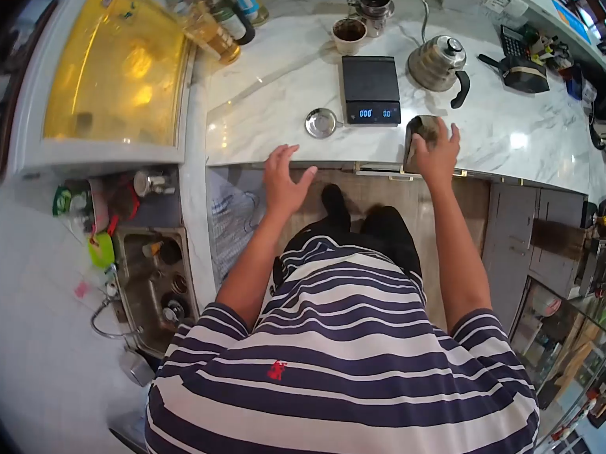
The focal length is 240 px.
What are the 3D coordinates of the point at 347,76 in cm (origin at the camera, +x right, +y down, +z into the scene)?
(9.8, -35.4, 48.3)

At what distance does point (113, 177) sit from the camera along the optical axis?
1.921 ft

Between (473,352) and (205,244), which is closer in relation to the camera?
(473,352)

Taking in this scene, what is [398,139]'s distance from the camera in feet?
1.732

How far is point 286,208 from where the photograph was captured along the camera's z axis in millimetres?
479

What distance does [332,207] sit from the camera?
4.545ft

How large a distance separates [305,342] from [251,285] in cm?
21.6

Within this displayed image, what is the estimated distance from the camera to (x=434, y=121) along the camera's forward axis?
1.494ft

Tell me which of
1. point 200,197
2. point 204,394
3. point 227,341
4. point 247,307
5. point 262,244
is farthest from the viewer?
point 200,197

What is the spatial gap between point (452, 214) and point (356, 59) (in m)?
0.416

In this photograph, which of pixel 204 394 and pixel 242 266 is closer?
pixel 204 394

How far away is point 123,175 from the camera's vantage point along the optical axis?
0.579 metres

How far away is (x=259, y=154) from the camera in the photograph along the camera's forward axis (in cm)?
57.9

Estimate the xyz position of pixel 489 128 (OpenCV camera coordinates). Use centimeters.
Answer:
(49.7, -27.6, 47.1)

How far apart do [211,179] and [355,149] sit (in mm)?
397

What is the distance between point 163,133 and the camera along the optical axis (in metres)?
0.496

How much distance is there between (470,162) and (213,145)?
26.58 inches

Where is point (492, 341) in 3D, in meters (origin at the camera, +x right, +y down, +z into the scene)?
(0.247, 0.152, 0.220)

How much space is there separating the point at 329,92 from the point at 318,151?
0.507ft

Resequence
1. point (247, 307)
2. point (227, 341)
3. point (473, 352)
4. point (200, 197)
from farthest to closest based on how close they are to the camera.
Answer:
point (200, 197) > point (247, 307) > point (227, 341) > point (473, 352)

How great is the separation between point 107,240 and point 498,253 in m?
1.932

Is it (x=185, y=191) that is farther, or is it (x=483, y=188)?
(x=483, y=188)

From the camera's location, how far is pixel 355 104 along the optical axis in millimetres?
503
